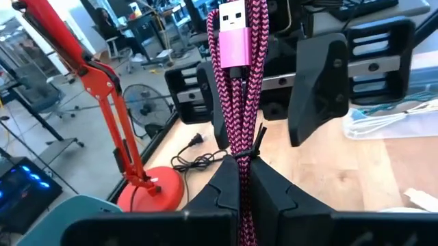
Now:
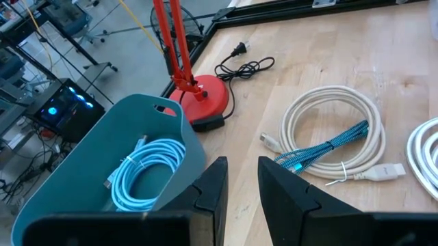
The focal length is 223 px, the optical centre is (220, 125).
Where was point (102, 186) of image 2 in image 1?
out of view
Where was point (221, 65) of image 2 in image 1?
[177, 157]
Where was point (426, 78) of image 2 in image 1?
[356, 173]
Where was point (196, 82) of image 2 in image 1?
[149, 177]
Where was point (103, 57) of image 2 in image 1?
[71, 132]
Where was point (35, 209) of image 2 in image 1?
out of view
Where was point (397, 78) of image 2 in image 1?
[334, 171]
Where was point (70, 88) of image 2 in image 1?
[25, 167]
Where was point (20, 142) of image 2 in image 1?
out of view
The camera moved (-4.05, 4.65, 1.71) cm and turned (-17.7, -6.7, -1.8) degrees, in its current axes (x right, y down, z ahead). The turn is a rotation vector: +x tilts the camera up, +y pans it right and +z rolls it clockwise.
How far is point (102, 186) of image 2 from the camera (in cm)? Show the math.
Same point in image 1: out of view, so can't triangulate
Estimated depth ~ 42.2 cm
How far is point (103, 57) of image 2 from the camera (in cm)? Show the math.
Same point in image 1: (71, 132)
Lens distortion: small
Without the rotation = (71, 132) rotated by (17.7, 6.7, 1.8) degrees = (102, 59)
Disparity in y = 59 - 57 = 2 px, too small to triangulate
Estimated depth ~ 352.7 cm
